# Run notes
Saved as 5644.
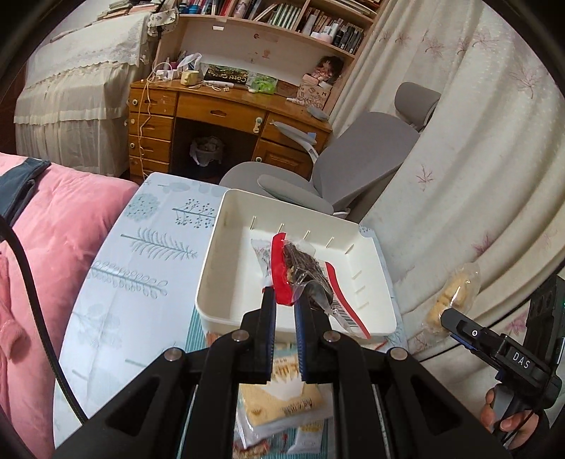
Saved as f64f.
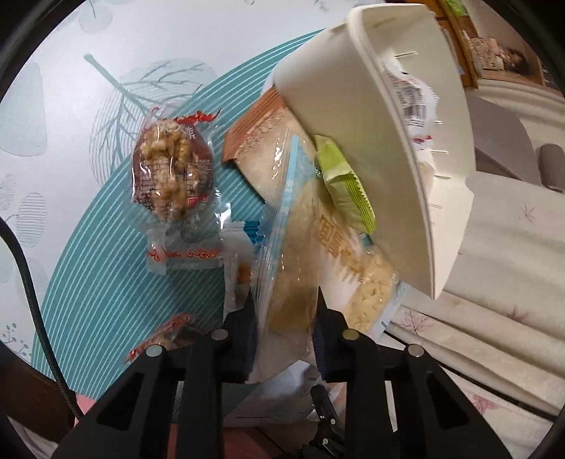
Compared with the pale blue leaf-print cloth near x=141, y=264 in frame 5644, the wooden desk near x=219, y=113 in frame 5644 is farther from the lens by 65.3 centimeters.
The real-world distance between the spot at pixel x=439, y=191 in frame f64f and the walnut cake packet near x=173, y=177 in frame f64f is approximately 41.8 centimeters.
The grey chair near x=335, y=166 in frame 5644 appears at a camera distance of 85.4 centimeters.
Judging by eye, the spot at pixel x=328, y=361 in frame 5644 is 6.6 centimeters from the camera.
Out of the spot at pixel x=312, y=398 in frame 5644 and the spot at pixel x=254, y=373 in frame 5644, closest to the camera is the spot at pixel x=254, y=373 in frame 5644.
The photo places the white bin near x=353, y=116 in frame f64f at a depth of 10.8 centimeters.
